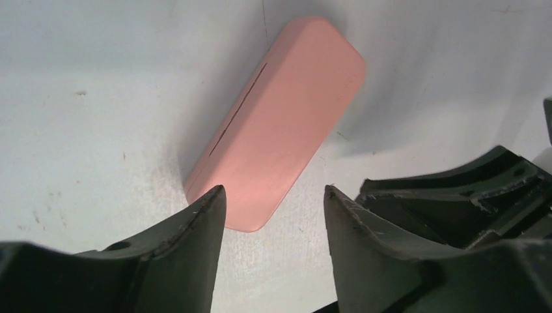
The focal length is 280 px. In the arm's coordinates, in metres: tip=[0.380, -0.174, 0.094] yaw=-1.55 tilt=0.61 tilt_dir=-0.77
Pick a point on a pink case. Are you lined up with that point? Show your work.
Pink case: at (303, 85)
Spot straight below the gripper: (238, 150)
Offset right in the picture ≈ 0.048 m
Offset up in the picture ≈ 0.041 m
Picture right, in the arm's axes = (cos(yaw), sin(yaw)) = (cos(-1.55), sin(-1.55)) = (0.021, -1.000)
Picture up, in the arm's axes = (-sin(yaw), cos(yaw)) = (1.000, 0.021)
Move = offset right × picture right + offset up × picture up = 0.048 × (0.021, -1.000) + 0.041 × (1.000, 0.021) = (0.042, -0.047) m
New position = tip + move = (0.380, -0.174) + (0.042, -0.047) = (0.422, -0.221) m
Distance to move = √(0.042² + (-0.047)²) = 0.063 m
Lined up (within 0.02 m)? 0.063 ≥ 0.02, so no
